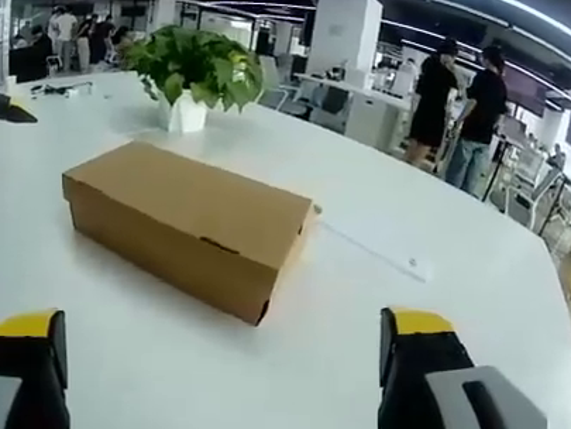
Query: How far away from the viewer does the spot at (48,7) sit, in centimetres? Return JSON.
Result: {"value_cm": 357.0}
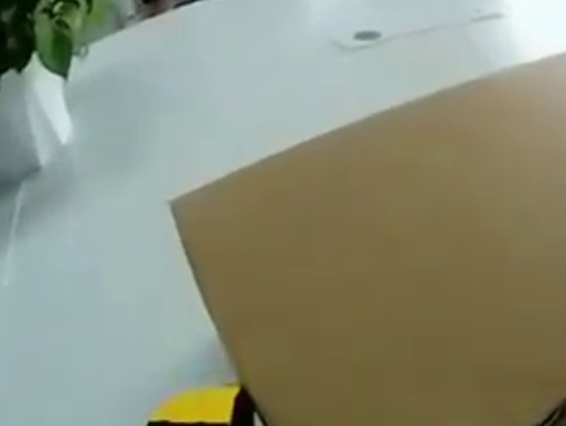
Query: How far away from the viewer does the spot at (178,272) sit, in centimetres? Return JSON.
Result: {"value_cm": 28.3}
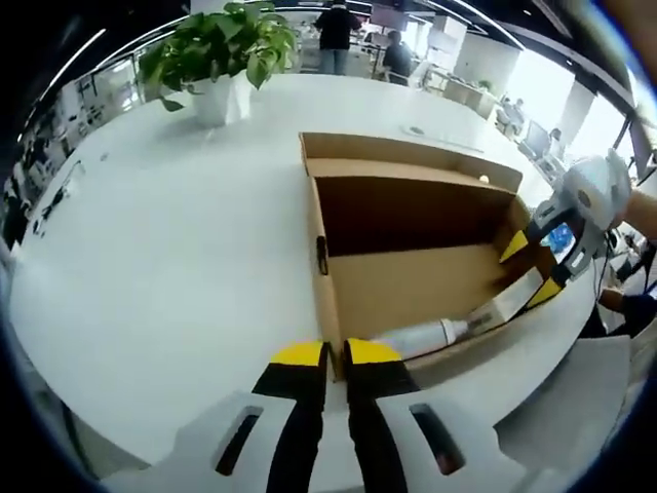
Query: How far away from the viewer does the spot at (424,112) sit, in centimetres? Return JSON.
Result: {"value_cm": 59.9}
